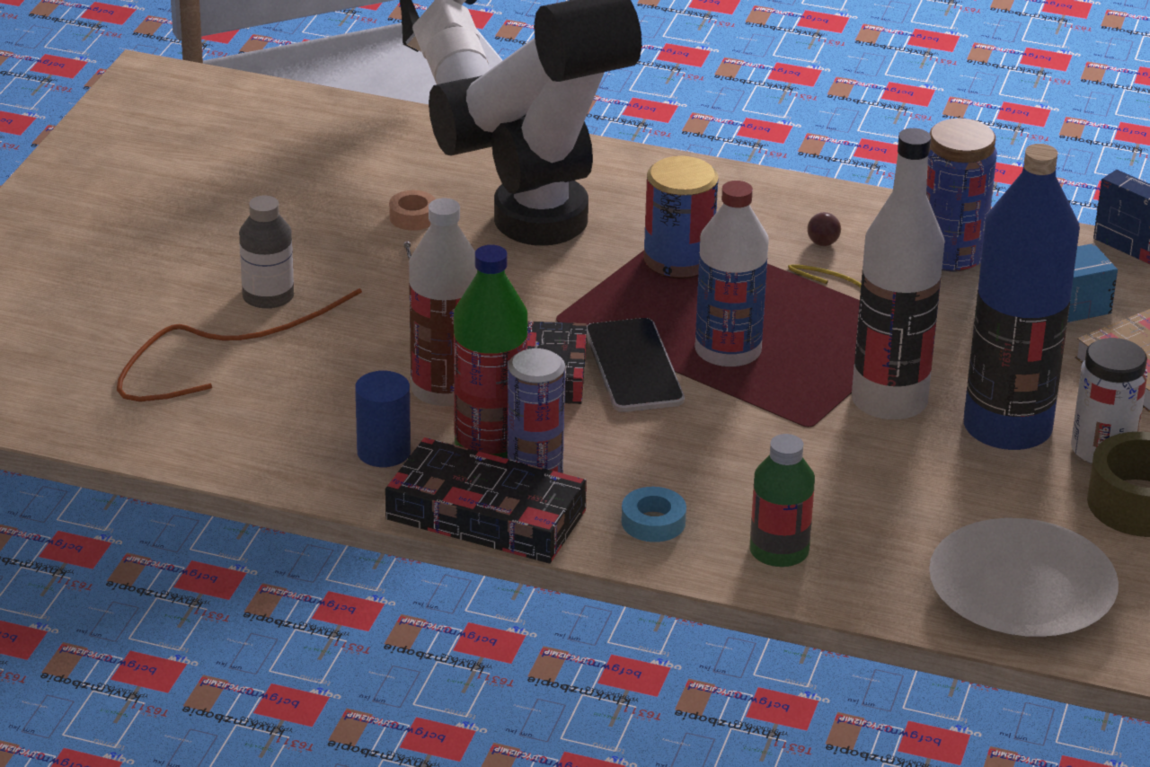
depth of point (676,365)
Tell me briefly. The distance between the lens and point (676,365) is 10.2 feet.
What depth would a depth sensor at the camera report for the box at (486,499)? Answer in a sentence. The z-distance from the camera to the box at (486,499) is 9.4 feet.
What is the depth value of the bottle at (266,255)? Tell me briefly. The depth of the bottle at (266,255) is 10.3 feet.
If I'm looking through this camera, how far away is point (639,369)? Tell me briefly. The z-distance from the camera to point (639,369) is 10.1 feet.
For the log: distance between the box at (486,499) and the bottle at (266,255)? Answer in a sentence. The vector from the box at (486,499) to the bottle at (266,255) has a length of 1.4 feet.
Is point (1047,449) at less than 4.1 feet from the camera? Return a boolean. false
